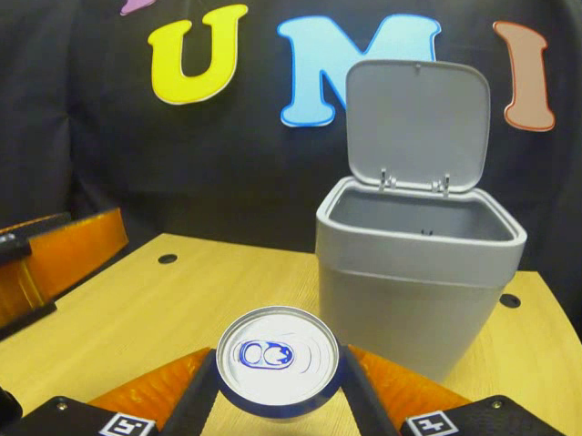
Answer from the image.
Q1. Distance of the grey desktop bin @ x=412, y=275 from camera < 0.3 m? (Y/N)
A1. Y

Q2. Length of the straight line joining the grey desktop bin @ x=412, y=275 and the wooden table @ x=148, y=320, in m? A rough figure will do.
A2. around 0.48 m

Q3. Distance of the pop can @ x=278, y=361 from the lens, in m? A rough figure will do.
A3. around 0.12 m

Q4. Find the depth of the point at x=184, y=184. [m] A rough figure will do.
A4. around 0.75 m

